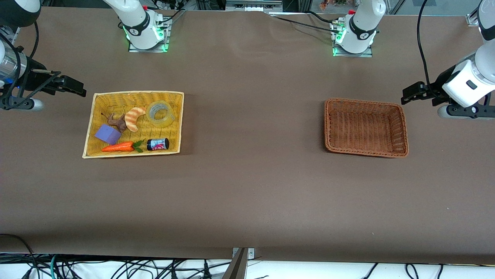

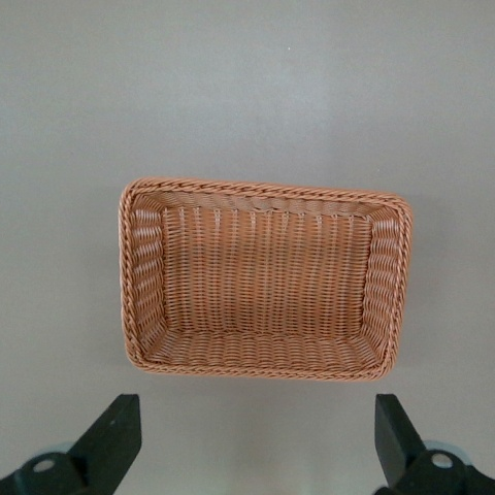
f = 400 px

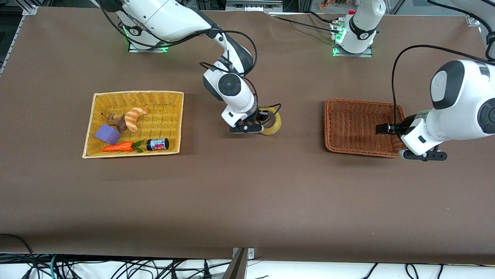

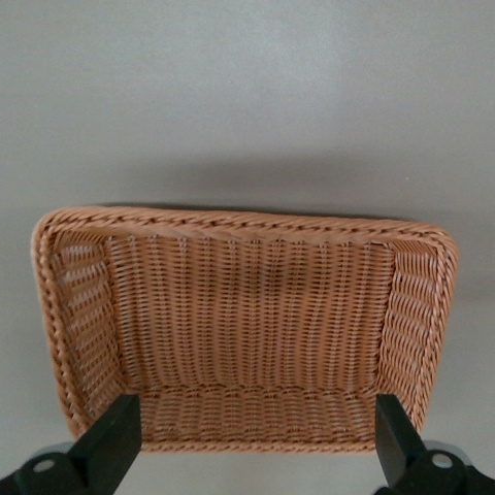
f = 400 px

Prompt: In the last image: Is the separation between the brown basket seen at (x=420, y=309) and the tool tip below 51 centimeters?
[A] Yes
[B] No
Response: A

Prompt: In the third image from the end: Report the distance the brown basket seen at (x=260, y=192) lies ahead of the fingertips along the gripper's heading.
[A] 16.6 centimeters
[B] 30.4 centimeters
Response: B

